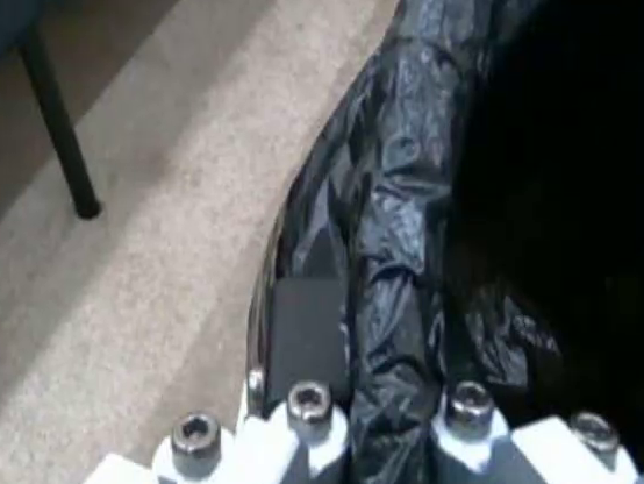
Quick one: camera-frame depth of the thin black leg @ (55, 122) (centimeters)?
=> Relative to the camera, the thin black leg @ (55, 122) sits at a depth of 57.9 cm.
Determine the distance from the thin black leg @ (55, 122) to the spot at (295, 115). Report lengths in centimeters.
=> The actual distance between the thin black leg @ (55, 122) and the spot at (295, 115) is close to 28.3 cm.
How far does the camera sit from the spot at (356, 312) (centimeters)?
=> The spot at (356, 312) has a depth from the camera of 10.0 cm.
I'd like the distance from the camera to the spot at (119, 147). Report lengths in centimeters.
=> Measured from the camera, the spot at (119, 147) is 70.1 cm away.
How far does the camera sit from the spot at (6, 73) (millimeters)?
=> The camera sees the spot at (6, 73) at a depth of 804 mm.
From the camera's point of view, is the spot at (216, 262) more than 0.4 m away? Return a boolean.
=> True
